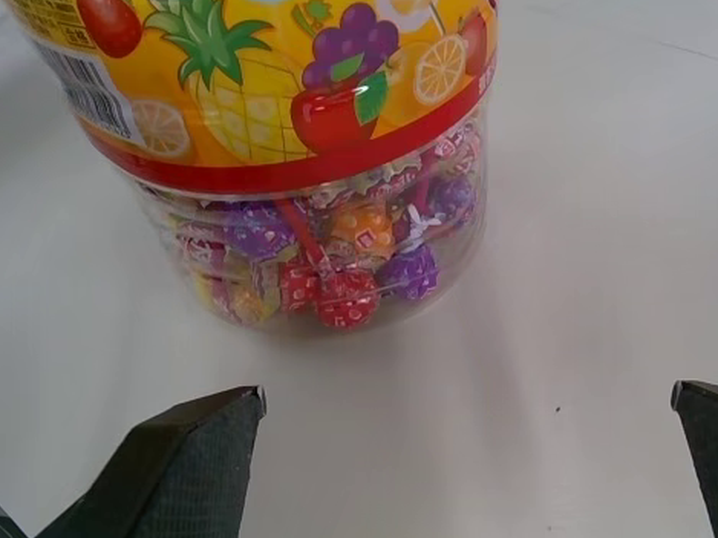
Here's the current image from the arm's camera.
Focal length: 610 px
### What does the purple lollipop at (254, 230) measure across (centimeters)? No need to be exact.
2 centimeters

### Nearer to camera: the purple lollipop at (254, 230), or the jar at (294, 137)?
the jar

